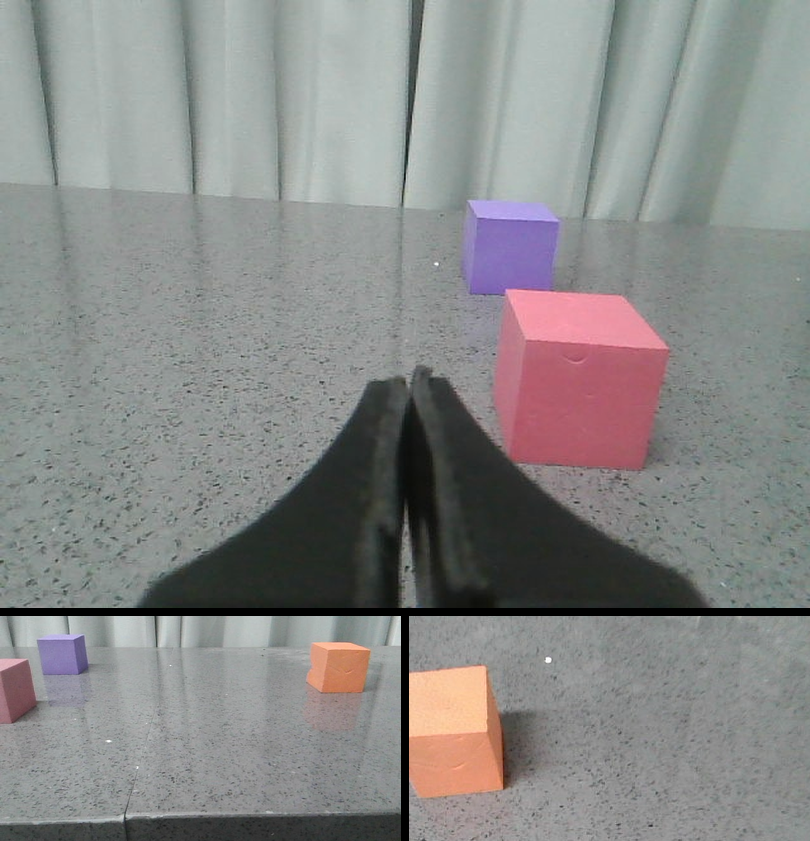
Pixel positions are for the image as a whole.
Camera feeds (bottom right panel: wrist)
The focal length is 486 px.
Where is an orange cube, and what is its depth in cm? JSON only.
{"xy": [445, 728], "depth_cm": 29.3}
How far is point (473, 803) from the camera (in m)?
0.34
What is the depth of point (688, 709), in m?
0.37
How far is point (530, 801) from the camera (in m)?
0.33
